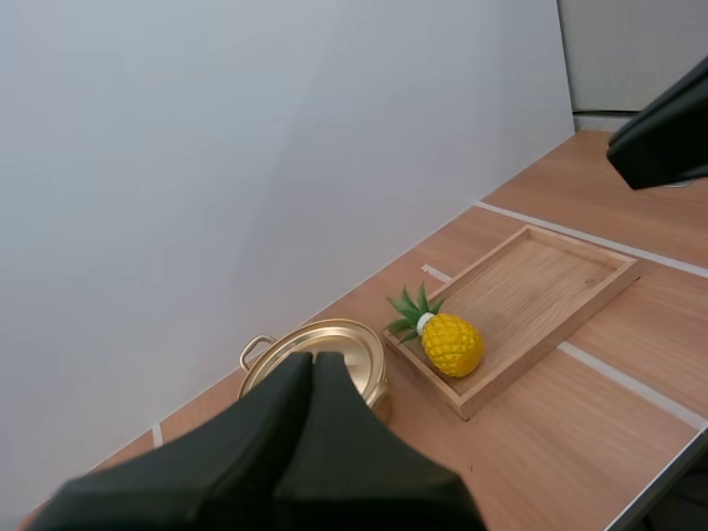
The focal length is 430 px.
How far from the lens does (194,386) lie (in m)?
0.62

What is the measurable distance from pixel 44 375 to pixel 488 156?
715mm

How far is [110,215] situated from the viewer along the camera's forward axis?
1.641 ft

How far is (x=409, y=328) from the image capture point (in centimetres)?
51.0

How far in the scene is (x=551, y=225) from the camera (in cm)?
62.1

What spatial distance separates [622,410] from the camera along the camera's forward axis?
37.6 cm

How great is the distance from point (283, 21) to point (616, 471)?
1.894 feet

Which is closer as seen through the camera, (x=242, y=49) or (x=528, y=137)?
(x=242, y=49)

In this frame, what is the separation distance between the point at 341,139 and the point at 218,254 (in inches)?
9.10

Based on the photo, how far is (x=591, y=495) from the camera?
1.101 feet

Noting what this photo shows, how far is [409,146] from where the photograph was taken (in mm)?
659

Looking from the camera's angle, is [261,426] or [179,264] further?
[179,264]

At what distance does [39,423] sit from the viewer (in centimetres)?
53.6

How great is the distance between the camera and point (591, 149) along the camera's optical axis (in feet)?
2.43

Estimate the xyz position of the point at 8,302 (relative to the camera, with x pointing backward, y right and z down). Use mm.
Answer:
(-479, -393, 49)

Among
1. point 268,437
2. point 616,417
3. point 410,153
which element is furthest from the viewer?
point 410,153

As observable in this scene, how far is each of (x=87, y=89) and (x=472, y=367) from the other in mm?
502

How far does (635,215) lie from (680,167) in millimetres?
482

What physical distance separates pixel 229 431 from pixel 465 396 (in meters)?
0.39

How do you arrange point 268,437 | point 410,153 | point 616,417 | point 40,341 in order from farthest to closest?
point 410,153 > point 40,341 > point 616,417 > point 268,437

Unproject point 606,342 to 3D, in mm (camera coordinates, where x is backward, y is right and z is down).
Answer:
(-436, 252, 85)

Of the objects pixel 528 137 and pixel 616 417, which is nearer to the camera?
pixel 616 417

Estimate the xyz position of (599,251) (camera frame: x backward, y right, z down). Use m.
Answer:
(-0.509, 0.285, -0.009)
